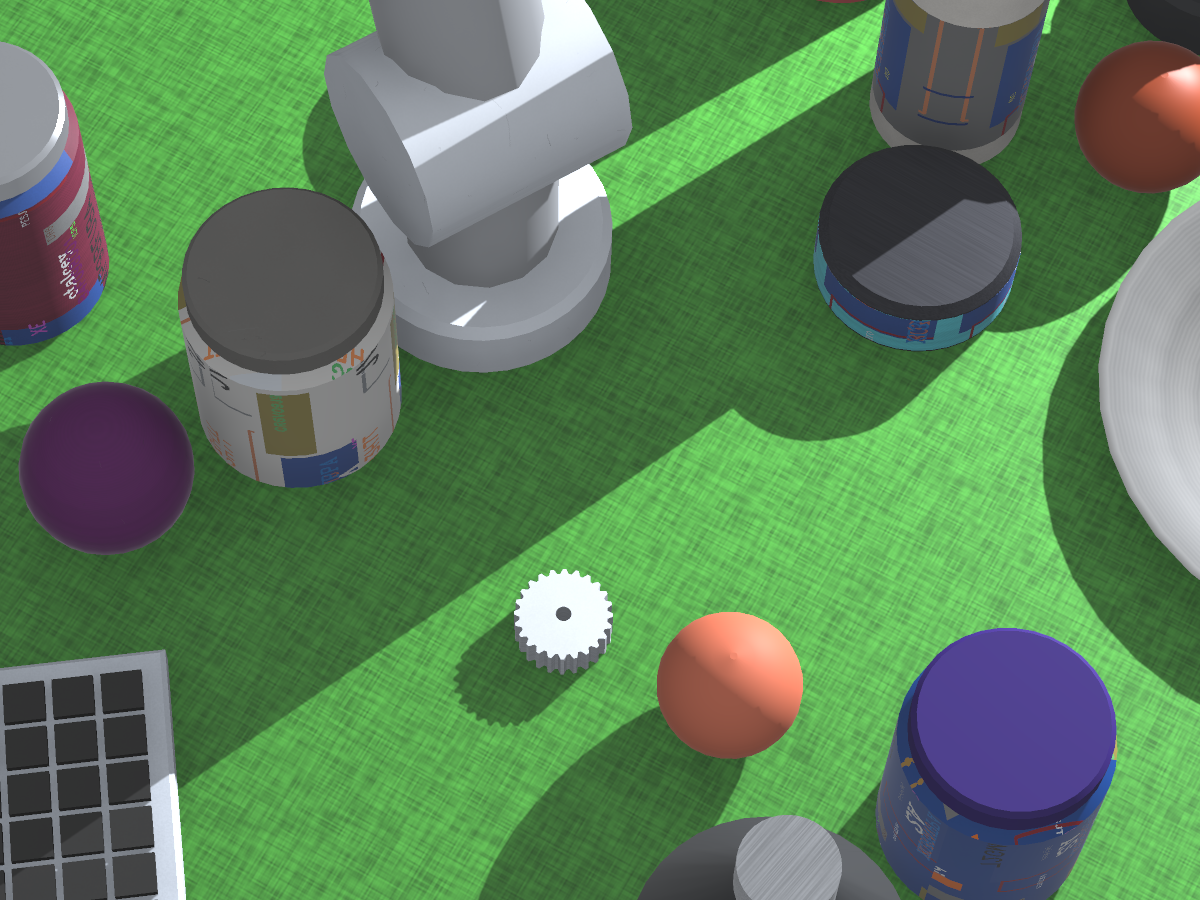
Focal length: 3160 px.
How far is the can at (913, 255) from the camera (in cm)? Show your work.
Actual span ≈ 8.8 cm
Edges: (889, 347), (942, 148)
Span in pixels = sqrt((942 - 889)^2 + (347 - 148)^2) = 206 px
Depth = focal length * actual span / span in pixels = 3160 * 8.8 / 206 = 135.0 cm
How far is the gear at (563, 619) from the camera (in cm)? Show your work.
Actual span ≈ 4.2 cm
Edges: (563, 569), (563, 673)
Span in pixels = 673 - 569 = 104 px
Depth = focal length * actual span / span in pixels = 3160 * 4.2 / 104 = 127.6 cm
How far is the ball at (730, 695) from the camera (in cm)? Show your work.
Actual span ≈ 5.6 cm
Edges: (730, 612), (730, 758)
Span in pixels = 758 - 612 = 146 px
Depth = focal length * actual span / span in pixels = 3160 * 5.6 / 146 = 121.2 cm
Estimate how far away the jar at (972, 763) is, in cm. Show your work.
Actual span ≈ 7.9 cm
Edges: (891, 742), (1103, 798)
Span in pixels = sqrt((1103 - 891)^2 + (798 - 742)^2) = 219 px
Depth = focal length * actual span / span in pixels = 3160 * 7.9 / 219 = 114.0 cm
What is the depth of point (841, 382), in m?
1.319
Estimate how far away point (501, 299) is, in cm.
129.4
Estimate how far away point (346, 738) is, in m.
1.242
